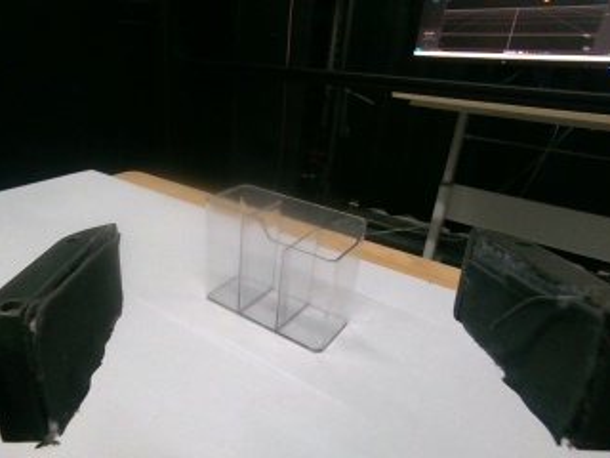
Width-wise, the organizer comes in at one hundred twenty-nine millimetres.
